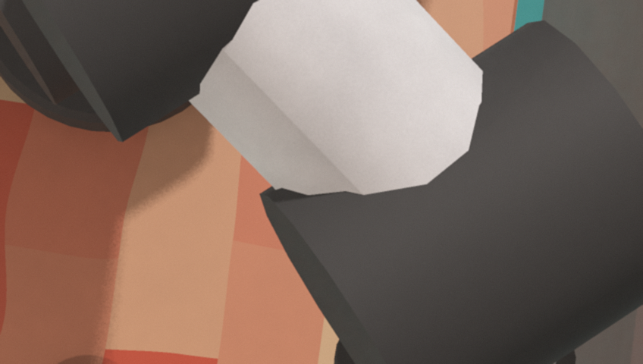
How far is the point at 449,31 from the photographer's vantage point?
4.093ft

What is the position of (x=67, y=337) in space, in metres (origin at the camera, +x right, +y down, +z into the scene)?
(-0.134, 0.082, 1.214)

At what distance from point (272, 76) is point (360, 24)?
0.115 feet

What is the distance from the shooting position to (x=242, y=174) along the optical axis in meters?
1.23

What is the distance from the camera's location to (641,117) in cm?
143.3

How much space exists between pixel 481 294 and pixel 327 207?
2.39 inches

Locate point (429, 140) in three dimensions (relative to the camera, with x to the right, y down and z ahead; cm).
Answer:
(3.7, -1.4, 79.0)

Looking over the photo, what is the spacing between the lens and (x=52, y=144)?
1.23m

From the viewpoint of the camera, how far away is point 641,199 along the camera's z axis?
794mm

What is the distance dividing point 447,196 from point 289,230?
0.210 ft

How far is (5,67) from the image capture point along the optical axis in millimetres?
1199

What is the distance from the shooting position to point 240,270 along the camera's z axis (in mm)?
1223

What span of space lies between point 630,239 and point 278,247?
0.45 meters

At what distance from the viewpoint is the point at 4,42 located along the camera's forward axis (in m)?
1.20

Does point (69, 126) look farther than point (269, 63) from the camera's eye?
Yes

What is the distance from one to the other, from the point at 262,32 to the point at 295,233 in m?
0.07

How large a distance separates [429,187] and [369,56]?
49mm

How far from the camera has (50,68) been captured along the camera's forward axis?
3.559 ft

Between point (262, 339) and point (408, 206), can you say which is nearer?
point (408, 206)

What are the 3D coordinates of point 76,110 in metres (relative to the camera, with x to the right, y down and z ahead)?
(-0.127, -0.037, 1.197)

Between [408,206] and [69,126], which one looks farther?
[69,126]
